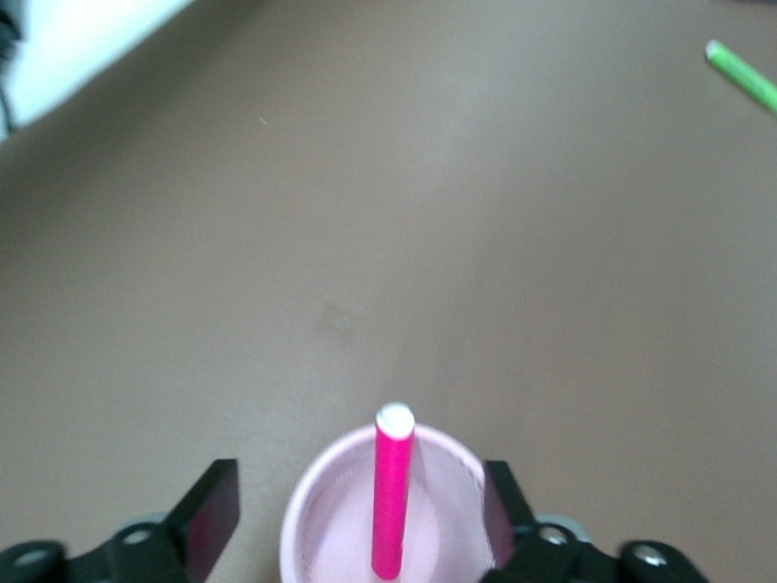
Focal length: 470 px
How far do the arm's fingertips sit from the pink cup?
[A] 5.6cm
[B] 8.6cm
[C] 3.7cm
A
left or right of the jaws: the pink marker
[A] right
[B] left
A
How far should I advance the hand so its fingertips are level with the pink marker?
1.6cm
